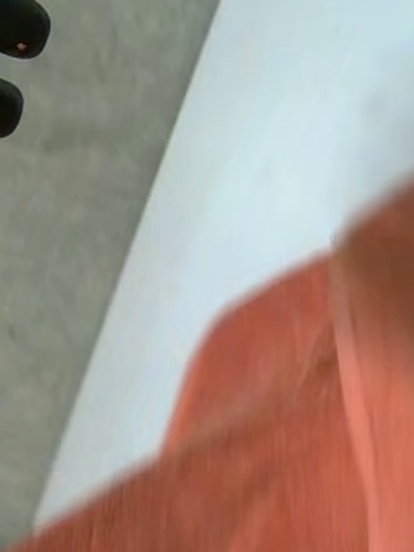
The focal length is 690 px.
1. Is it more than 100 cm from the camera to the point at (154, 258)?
no
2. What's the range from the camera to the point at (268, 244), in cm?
53.4 cm
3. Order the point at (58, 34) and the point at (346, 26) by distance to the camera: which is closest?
the point at (346, 26)
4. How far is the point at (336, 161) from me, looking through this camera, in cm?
47.9 cm
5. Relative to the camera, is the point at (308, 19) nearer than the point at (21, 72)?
yes
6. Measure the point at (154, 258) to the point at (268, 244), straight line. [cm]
19.4 cm
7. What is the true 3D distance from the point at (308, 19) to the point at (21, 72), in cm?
28.2 cm
